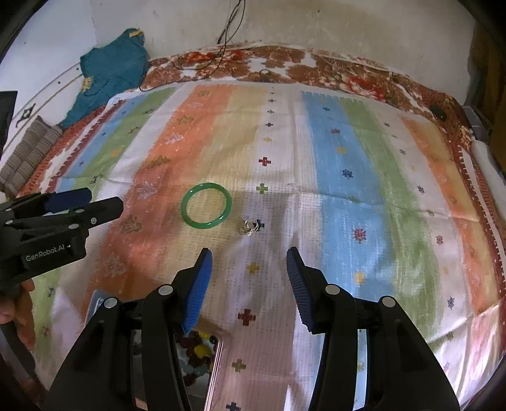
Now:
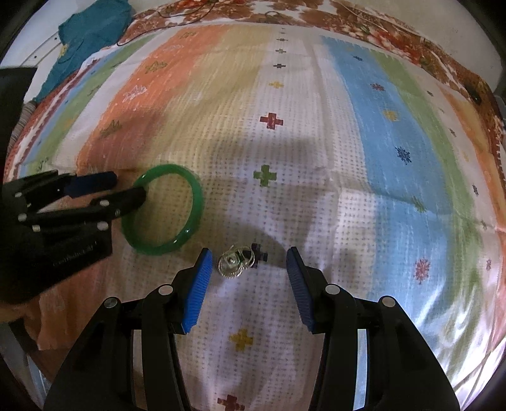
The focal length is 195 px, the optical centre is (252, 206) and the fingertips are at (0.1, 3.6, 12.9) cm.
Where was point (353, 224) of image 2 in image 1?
[308, 209]
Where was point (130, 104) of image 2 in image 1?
[173, 146]
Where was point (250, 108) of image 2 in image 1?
[253, 154]
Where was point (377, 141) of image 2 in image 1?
[327, 168]
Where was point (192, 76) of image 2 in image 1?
[214, 131]
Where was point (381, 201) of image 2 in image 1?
[324, 198]
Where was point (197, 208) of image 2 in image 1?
[227, 204]
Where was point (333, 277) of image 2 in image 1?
[299, 246]
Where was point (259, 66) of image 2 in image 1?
[257, 126]
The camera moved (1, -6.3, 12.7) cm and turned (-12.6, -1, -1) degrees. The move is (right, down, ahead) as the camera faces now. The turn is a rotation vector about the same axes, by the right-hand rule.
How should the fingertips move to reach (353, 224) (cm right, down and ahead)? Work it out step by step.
In image 1: (308, 209)
Lens distortion: large, but it has little effect on this depth
Corrected for the turn = (308, 209) rotated by (12.6, 1, 1) degrees = (313, 167)
Parallax in y = 167 - 224 = -57 px
Pixels from centre = 167 - 206 = -39 px
Depth = (focal length × move down - pixels from centre × move ahead) / parallax = (195 × (-6.3) - (-39) × 12.7) / (-57) = (-1228.5 - (-495.3)) / (-57) = -733.2 / (-57) = 12.9 cm
Right of the camera ≈ 7.4 cm
Down from the camera ≈ 1.3 cm
From the fingertips = (right, down, depth) - fingertips = (7.4, 1.3, 12.9) - (0.1, 3.6, 12.9) = (7.3, -2.3, 0.0) cm
Between the fingers? no
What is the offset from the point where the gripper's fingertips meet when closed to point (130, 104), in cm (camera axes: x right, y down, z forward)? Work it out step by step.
In image 1: (173, 146)
Lens distortion: too large to triangulate
Depth ≈ 18.7 cm
Right of the camera ≈ -15.5 cm
Down from the camera ≈ -13.1 cm
From the fingertips = (right, down, depth) - fingertips = (-15.5, -13.1, 18.7) - (0.1, 3.6, 12.9) = (-15.6, -16.7, 5.8) cm
Between the fingers? no
